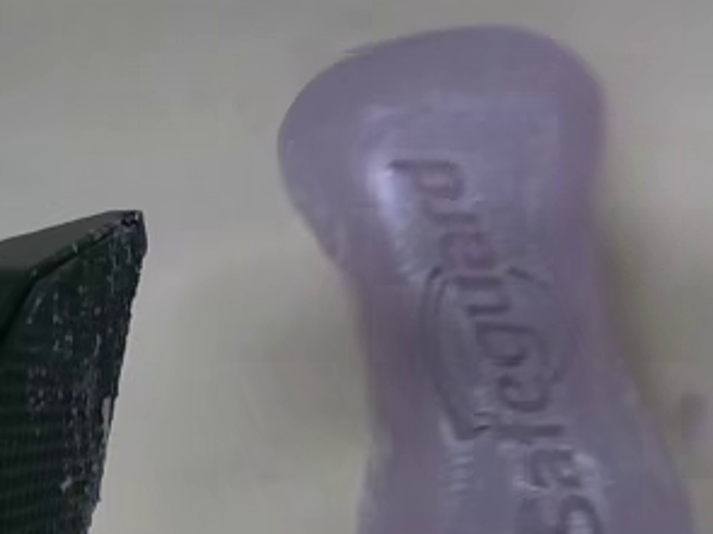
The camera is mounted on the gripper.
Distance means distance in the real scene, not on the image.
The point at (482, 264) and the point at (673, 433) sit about 1.3 inches from each other.
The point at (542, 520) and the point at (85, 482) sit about 2.2 inches from each other.
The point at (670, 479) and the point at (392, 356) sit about 1.5 inches from each other.
